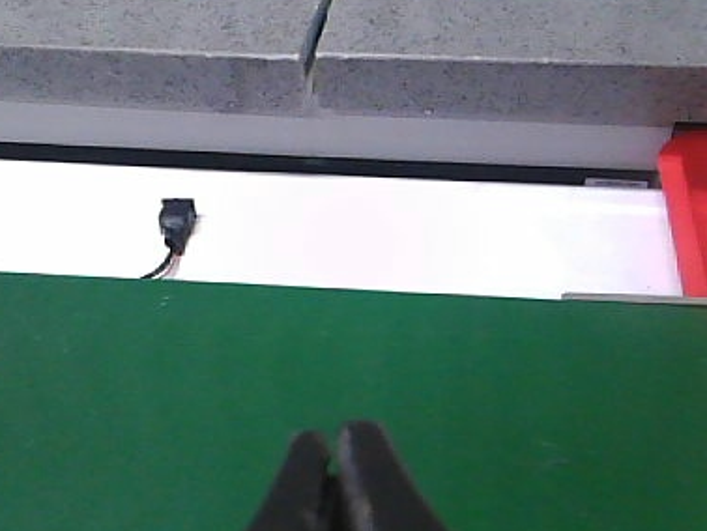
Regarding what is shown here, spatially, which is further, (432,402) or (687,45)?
(687,45)

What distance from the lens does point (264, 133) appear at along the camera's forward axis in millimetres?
606

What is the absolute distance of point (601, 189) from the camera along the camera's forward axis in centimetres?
59.2

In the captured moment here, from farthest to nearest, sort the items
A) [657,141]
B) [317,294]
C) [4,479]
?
[657,141] > [317,294] > [4,479]

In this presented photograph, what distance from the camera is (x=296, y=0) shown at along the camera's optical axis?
596mm

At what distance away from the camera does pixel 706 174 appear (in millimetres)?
574

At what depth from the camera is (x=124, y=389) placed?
1.313ft

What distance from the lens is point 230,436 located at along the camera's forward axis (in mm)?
380

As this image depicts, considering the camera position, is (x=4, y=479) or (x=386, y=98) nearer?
(x=4, y=479)

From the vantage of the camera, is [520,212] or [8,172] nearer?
[520,212]

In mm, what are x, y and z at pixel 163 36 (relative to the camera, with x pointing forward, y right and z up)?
(570, -118, 143)

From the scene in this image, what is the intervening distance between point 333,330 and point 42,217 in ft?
0.89

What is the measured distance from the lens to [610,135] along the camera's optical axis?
57.0 cm

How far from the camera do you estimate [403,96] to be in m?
0.56

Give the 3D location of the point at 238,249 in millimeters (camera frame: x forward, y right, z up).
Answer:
(566, -71, 10)

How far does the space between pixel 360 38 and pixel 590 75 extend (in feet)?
0.45

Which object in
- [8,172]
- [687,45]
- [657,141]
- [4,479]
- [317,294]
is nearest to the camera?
[4,479]

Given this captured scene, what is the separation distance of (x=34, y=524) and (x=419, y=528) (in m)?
0.31

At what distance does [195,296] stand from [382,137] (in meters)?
0.21

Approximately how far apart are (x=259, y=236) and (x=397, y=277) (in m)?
0.10

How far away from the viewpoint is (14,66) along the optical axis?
22.84 inches

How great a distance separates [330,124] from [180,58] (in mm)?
103

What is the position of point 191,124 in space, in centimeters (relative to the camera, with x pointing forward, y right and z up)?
(60.9, -10.8, 9.4)
